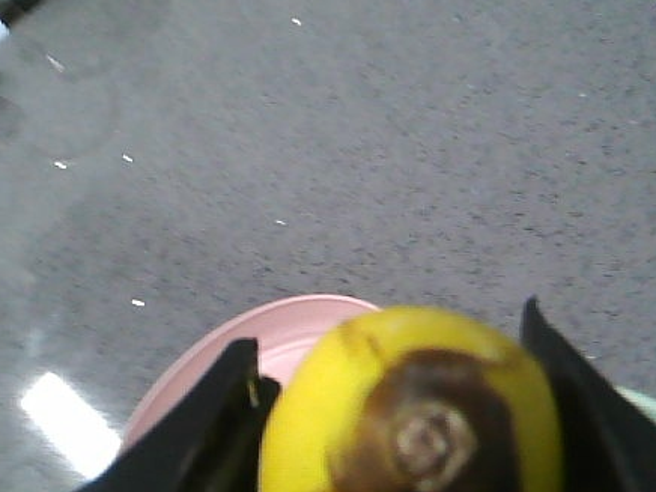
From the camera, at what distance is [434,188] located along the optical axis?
490mm

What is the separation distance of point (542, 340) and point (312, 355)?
3.6 cm

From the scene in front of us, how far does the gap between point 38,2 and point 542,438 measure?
116.1 centimetres

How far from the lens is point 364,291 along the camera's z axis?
463mm

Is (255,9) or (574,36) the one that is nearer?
(574,36)

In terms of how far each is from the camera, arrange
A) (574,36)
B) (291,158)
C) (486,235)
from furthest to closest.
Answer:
(291,158) → (574,36) → (486,235)

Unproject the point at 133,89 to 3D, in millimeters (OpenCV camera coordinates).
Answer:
(-202, -163, 778)

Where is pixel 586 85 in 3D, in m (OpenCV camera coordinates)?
(0.174, -0.108, 0.484)

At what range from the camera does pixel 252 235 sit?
546mm

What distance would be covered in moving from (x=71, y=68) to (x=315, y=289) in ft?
1.798

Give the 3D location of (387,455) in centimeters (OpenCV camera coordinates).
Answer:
(0.6, 2.1, 7.7)

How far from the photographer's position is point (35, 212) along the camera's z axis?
0.707 meters

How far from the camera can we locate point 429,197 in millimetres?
486

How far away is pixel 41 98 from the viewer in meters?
0.866

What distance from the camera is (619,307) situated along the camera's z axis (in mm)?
376

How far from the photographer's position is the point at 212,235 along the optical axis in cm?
56.8

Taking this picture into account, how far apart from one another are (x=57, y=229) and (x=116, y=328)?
164mm

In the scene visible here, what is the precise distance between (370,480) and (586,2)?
0.537m

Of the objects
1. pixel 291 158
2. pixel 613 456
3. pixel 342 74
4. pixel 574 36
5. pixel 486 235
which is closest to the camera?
pixel 613 456

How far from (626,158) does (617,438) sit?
0.390m

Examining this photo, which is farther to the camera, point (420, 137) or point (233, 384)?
point (420, 137)

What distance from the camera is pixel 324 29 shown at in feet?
2.235

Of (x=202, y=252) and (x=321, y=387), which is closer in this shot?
(x=321, y=387)
